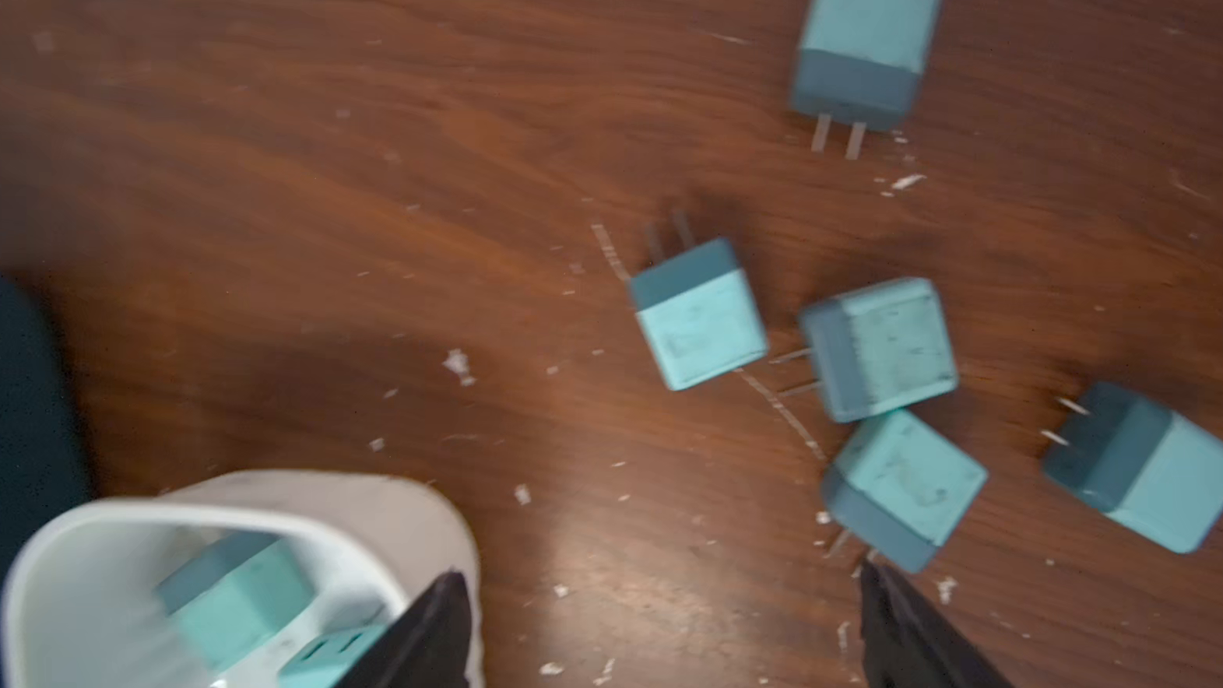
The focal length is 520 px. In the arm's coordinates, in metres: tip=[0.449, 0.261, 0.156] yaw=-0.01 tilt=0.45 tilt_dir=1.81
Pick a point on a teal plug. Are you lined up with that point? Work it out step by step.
Teal plug: pixel (237, 592)
Going straight down, the gripper lands at: (685, 422)
Offset right in the picture: about -0.191 m
Offset up in the picture: about -0.070 m
Picture right, in the arm's axes = (cos(yaw), sin(yaw)) = (cos(-0.01), sin(-0.01)) = (1.000, -0.010)
Picture up, in the arm's axes = (-sin(yaw), cos(yaw)) = (0.010, 1.000)
Move = offset right * picture right + offset up * picture up = -0.191 * (1.000, -0.010) + (-0.070) * (0.010, 1.000) = (-0.192, -0.068) m
New position = tip + move = (0.449, 0.261) + (-0.192, -0.068) = (0.257, 0.193) m
Length of the move = sqrt((-0.192)^2 + (-0.068)^2) = 0.204 m
Lined up (within 0.02 m)? 0.204 >= 0.02, so no
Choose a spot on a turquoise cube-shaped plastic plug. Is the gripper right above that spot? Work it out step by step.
Turquoise cube-shaped plastic plug: pixel (901, 482)
Going straight down, the gripper lands at: (685, 422)
Offset right in the picture: about 0.080 m
Offset up in the picture: about -0.012 m
Picture right, in the arm's axes = (cos(yaw), sin(yaw)) = (cos(-0.01), sin(-0.01)) = (1.000, -0.010)
Picture up, in the arm's axes = (-sin(yaw), cos(yaw)) = (0.010, 1.000)
Move = offset right * picture right + offset up * picture up = 0.080 * (1.000, -0.010) + (-0.012) * (0.010, 1.000) = (0.080, -0.013) m
New position = tip + move = (0.449, 0.261) + (0.080, -0.013) = (0.529, 0.248) m
Length of the move = sqrt(0.080^2 + (-0.013)^2) = 0.081 m
Lined up (within 0.02 m)? 0.081 >= 0.02, so no
